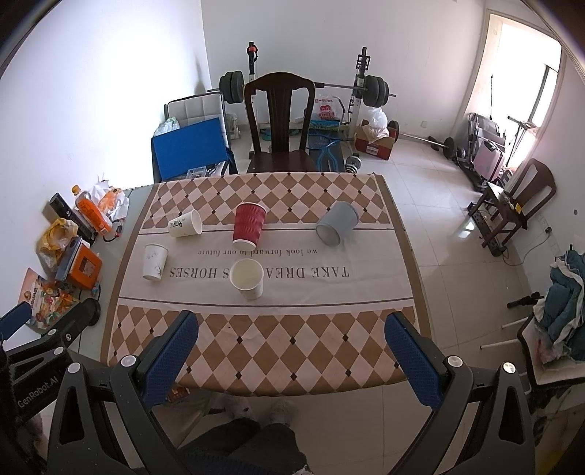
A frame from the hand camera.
(1) Quick one: depth of the white paper cup located at (249, 278)? Spell it out.
Solution: forty-nine centimetres
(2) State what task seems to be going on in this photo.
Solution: A two-armed robot seems to be getting ready to handle or sort the cups on the table.
(3) I need to know: is the dark wooden chair located at (279, 124) over 270 centimetres from the camera?
Solution: no
(4) From this vantage point, how far off is the spot at pixel (435, 204)? Spell it out.
Solution: one hundred seventy-four centimetres
(5) Is it more than 42 centimetres from the camera to the grey-blue mug located at (336, 223)?
Solution: yes
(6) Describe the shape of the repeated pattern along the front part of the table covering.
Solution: The pattern is made of diamonds.
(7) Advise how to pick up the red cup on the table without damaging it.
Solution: Grip it gently around its sides so the thin walls don't get crushed.
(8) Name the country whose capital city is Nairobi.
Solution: Nairobi is the capital of Kenya.
